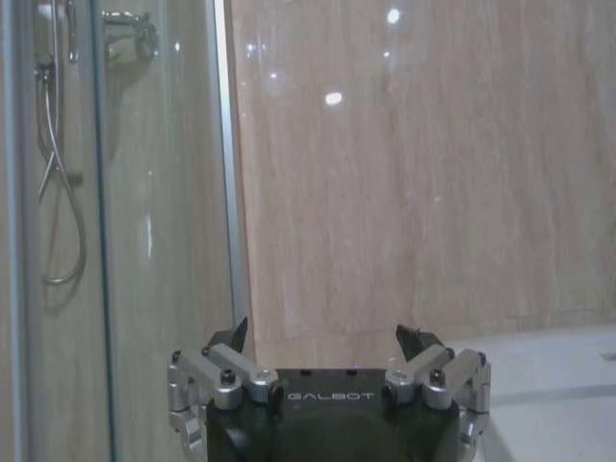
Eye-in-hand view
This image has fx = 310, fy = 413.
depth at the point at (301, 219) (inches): 27.8
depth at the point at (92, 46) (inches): 14.2
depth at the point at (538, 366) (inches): 14.0
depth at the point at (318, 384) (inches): 4.8
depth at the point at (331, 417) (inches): 4.2
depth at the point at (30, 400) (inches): 11.4
